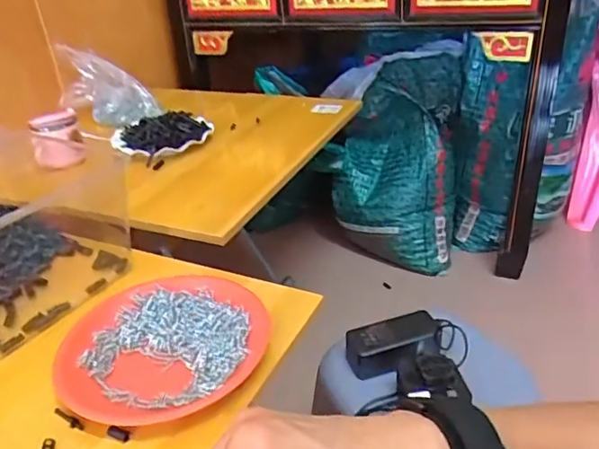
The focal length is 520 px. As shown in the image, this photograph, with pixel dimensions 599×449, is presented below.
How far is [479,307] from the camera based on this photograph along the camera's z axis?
65.40 inches

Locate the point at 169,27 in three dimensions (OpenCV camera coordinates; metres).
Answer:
(-0.344, -0.522, 1.374)

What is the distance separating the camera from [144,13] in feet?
4.279

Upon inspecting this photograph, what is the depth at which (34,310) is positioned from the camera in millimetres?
582

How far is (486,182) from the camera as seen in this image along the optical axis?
4.799 ft

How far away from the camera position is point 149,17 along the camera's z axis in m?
1.321

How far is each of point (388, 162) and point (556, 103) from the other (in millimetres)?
438

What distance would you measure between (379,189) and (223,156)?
0.437 m

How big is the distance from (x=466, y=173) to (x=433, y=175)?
0.133m

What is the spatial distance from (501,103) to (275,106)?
1.849 feet

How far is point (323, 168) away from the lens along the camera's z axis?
146.8 centimetres

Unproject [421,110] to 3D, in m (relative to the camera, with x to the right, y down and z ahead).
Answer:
(0.330, -0.311, 1.408)

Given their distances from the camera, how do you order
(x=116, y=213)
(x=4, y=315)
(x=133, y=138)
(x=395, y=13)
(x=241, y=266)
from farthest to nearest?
(x=241, y=266) → (x=395, y=13) → (x=133, y=138) → (x=116, y=213) → (x=4, y=315)

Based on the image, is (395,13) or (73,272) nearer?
(73,272)

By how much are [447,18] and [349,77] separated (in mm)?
363

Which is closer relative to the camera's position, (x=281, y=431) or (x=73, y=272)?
(x=281, y=431)

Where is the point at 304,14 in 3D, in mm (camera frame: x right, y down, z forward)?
(12, -489, 1210)

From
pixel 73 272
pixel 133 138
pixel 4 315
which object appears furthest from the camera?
pixel 133 138

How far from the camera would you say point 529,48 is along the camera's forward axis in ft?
3.649

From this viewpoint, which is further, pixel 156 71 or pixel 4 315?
pixel 156 71

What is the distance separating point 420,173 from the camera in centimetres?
141.3

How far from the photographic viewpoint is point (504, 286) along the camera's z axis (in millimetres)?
1616

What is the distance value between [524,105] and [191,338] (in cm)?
102.4
